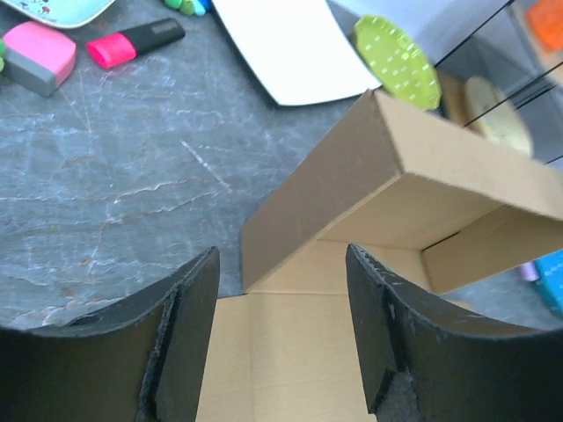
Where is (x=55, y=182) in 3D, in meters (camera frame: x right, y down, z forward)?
(-0.172, -0.022, 0.255)

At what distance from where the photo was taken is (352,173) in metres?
0.195

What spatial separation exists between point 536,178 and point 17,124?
399 mm

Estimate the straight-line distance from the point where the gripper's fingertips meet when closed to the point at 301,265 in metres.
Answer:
0.195

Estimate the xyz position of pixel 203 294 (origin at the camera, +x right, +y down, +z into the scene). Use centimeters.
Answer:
(-3.0, 3.0, 12.5)

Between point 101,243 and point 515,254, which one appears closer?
point 101,243

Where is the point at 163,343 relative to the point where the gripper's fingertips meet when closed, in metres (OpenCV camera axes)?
(-0.029, 0.014, -0.063)

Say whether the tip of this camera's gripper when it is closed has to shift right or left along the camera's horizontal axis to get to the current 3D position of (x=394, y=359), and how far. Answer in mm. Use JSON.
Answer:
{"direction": "right", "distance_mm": 30}

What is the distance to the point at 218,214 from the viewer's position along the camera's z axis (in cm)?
31.6

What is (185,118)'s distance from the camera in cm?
33.6

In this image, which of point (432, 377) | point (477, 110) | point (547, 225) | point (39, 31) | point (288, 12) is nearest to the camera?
point (432, 377)

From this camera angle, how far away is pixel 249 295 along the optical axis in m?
0.299

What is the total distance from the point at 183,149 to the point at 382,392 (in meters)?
0.278

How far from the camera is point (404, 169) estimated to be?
16.9cm

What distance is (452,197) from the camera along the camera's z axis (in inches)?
12.16

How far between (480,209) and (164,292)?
1.139ft

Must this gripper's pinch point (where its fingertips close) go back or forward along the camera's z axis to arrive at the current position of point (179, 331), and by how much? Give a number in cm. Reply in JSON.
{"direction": "back", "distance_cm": 5.1}

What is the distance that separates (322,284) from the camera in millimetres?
345

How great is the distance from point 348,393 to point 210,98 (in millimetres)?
320

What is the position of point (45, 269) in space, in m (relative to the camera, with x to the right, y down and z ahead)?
(-0.164, 0.039, 0.232)

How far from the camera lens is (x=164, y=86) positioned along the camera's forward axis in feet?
1.109

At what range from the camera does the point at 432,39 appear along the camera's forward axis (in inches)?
27.37

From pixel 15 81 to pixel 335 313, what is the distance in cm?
33.7

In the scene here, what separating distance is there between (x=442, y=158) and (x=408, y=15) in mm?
582

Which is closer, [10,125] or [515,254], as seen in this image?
[10,125]

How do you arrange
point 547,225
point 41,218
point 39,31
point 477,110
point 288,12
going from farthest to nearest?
point 477,110
point 288,12
point 547,225
point 39,31
point 41,218

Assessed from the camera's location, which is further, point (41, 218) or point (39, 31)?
point (39, 31)
